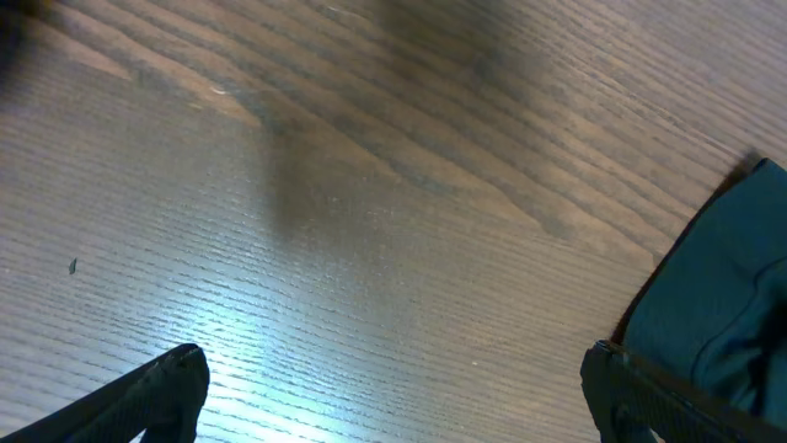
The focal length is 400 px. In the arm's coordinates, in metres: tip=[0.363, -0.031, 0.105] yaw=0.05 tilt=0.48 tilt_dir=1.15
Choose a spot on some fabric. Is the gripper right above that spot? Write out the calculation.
Fabric: pixel (706, 330)
Where the gripper would land: (343, 281)
Offset right in the picture ≈ 0.227 m
Offset up in the picture ≈ -0.037 m
Picture right, in the arm's axes = (cos(yaw), sin(yaw)) = (cos(0.05), sin(0.05)) = (0.999, 0.050)
Picture up, in the arm's axes = (-sin(yaw), cos(yaw)) = (-0.050, 0.999)
Move = offset right × picture right + offset up × picture up = 0.227 × (0.999, 0.050) + (-0.037) × (-0.050, 0.999) = (0.229, -0.026) m
New position = tip + move = (0.363, -0.031) + (0.229, -0.026) = (0.592, -0.057) m
Length of the move = √(0.229² + (-0.026)²) = 0.230 m
Lined up (within 0.02 m)? 0.230 ≥ 0.02, so no
